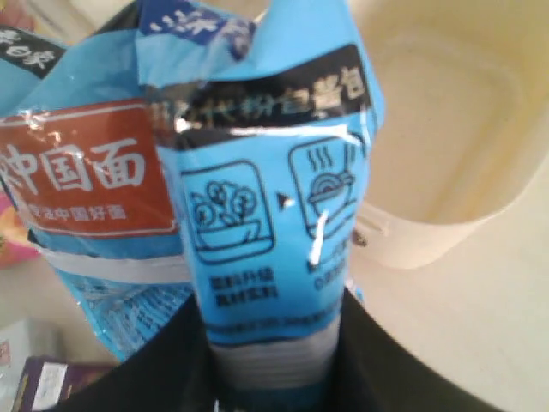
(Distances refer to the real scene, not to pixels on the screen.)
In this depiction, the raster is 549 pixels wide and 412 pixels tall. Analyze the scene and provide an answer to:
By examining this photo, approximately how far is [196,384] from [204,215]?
29mm

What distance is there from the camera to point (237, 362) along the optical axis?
77 mm

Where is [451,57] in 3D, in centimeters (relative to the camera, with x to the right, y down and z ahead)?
(17.3, -12.6, 41.4)

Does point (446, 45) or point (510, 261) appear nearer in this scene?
point (510, 261)

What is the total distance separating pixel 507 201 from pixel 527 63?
4.75 inches

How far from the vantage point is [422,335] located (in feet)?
1.072

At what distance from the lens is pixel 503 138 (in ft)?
1.230

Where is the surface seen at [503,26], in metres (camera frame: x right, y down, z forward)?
(0.196, -0.138, 0.364)

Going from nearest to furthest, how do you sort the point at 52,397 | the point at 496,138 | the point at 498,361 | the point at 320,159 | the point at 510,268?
1. the point at 320,159
2. the point at 52,397
3. the point at 498,361
4. the point at 510,268
5. the point at 496,138

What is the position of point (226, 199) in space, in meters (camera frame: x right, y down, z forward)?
(-0.007, 0.002, 0.064)

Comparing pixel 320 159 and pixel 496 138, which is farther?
pixel 496 138

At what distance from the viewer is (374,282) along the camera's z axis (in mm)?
348

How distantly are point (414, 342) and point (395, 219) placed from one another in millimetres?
153

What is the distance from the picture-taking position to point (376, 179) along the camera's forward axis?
378 millimetres

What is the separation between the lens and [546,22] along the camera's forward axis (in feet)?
1.064

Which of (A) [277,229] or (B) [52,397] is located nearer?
(A) [277,229]

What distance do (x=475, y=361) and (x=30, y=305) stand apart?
0.378 metres

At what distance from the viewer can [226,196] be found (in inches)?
2.49

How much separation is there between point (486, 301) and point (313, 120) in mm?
324

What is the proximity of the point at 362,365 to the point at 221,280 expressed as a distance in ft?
0.093

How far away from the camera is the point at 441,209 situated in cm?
35.9

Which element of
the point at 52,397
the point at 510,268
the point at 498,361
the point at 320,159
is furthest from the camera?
the point at 510,268

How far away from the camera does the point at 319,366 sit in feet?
0.262
